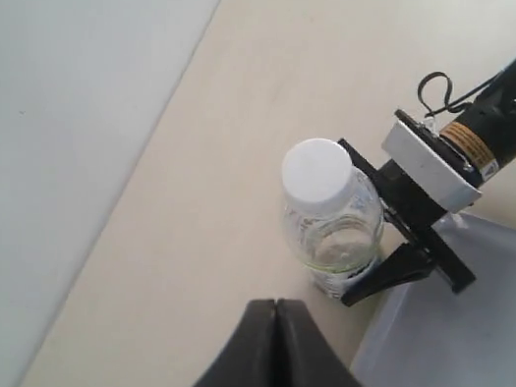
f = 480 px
Input: Current distance from fingertips to the bottle at (340, 240)?
Options: 186 mm | 76 mm | 119 mm
Output: 186 mm
Input: from the fingertips, is the tray at (493, 366) under 400 mm away
Options: Yes | No
Output: Yes
Input: Could you work out how far sideways the hand needs to shift to line up with the cap at (316, 177)?
Output: right by 20 mm
Input: How far must the jaws travel forward to reach the level of the cap at (316, 177)?
Options: 520 mm | 265 mm | 69 mm | 135 mm
Output: 135 mm
